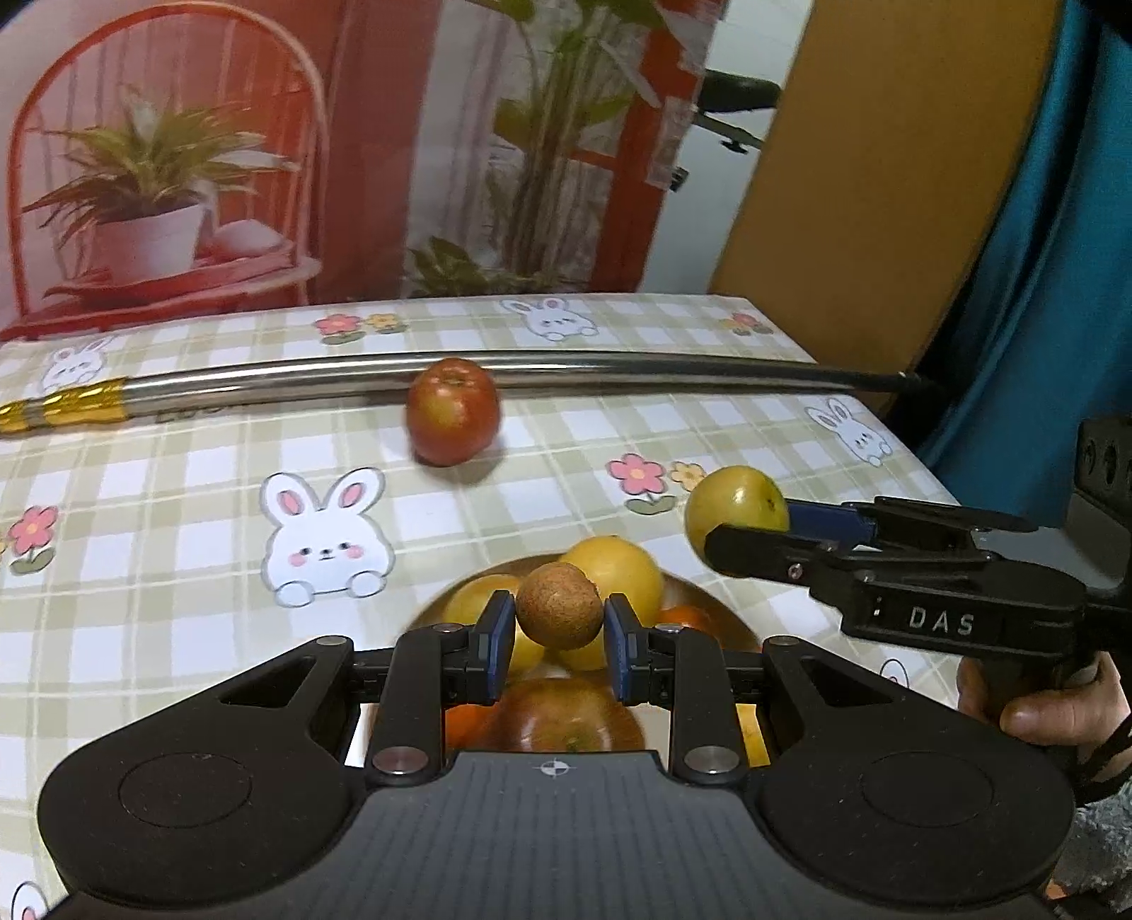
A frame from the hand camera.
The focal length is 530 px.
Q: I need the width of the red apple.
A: 56 millimeters
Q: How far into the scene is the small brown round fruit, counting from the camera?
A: 135 millimeters
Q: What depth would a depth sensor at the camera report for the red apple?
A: 292 millimeters
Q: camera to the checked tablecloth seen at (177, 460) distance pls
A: 271 millimeters
